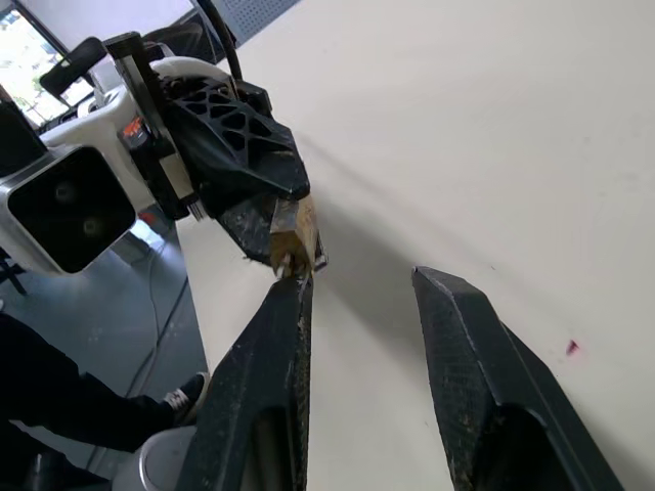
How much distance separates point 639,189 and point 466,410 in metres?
0.178

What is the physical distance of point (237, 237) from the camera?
6.98 inches

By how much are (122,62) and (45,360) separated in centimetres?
96.4

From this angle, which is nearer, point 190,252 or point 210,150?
point 210,150

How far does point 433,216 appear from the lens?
235 millimetres

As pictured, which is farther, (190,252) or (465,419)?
(190,252)

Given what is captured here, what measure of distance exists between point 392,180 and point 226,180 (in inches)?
6.24

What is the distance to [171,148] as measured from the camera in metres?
0.165

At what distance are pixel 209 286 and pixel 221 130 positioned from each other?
0.642ft

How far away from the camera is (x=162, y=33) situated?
20.6 centimetres

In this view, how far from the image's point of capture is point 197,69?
6.98 inches

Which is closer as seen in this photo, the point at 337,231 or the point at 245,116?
the point at 245,116

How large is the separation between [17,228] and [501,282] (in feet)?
0.669

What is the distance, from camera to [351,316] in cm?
22.1

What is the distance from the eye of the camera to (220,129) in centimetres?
13.2

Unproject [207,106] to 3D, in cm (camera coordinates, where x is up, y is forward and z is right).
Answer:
(5.0, 14.6, -4.2)

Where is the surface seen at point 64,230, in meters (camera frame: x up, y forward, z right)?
(0.006, 0.160, -0.103)

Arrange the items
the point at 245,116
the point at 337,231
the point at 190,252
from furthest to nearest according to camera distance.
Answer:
the point at 190,252, the point at 337,231, the point at 245,116

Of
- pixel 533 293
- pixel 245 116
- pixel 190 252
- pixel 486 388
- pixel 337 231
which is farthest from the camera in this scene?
pixel 190 252

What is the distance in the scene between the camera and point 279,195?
117 mm

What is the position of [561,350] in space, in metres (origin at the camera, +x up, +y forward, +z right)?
(-0.042, 0.161, 0.096)

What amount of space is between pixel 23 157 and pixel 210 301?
166 mm

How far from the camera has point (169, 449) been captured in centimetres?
36.4
